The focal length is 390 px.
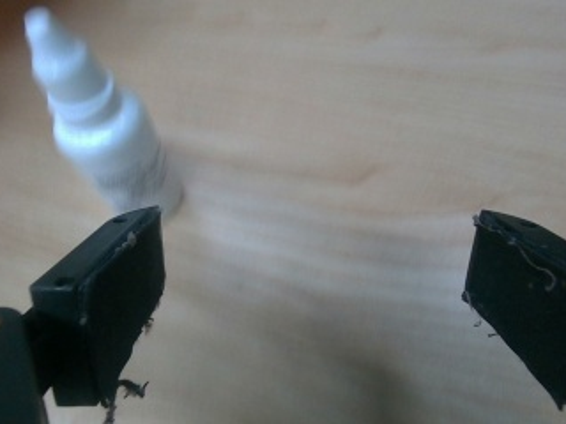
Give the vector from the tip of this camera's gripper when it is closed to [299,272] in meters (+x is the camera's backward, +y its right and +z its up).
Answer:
(-0.033, -0.001, -0.015)

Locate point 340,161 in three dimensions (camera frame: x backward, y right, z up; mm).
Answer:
(-172, 26, 23)

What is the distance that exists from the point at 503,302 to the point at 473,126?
0.385ft

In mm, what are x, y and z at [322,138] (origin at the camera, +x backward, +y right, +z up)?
(-180, 19, 34)

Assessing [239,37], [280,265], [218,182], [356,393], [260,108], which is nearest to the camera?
[356,393]

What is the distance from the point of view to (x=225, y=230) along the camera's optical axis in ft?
0.515

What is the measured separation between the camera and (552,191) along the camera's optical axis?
0.519ft

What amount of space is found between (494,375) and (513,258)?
6.2 centimetres

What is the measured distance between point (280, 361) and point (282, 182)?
0.074 meters

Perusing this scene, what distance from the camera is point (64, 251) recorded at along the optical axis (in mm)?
156

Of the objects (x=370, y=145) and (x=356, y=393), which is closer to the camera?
(x=356, y=393)

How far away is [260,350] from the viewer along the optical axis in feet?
0.430

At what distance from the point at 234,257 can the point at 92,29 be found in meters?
0.189

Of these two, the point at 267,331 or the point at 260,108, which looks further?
the point at 260,108

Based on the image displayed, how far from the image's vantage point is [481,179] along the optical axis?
16.3 cm

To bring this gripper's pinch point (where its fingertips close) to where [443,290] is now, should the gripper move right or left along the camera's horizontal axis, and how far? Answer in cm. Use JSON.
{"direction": "right", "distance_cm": 5.1}

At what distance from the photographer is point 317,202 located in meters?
0.161

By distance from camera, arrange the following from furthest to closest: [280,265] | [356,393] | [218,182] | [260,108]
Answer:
[260,108] → [218,182] → [280,265] → [356,393]

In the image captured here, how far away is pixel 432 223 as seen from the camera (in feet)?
0.503

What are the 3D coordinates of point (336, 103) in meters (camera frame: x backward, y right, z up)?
(-0.191, 0.027, 0.054)

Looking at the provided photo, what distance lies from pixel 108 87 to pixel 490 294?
0.118m

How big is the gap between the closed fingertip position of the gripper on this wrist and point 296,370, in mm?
47

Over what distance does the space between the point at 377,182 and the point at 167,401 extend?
11.6 centimetres

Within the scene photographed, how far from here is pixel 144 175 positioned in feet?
0.440

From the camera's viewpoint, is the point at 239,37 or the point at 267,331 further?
the point at 239,37

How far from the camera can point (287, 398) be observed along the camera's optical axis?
0.402 ft

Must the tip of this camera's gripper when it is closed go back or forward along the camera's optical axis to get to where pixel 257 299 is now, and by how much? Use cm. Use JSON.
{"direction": "forward", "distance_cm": 2.8}
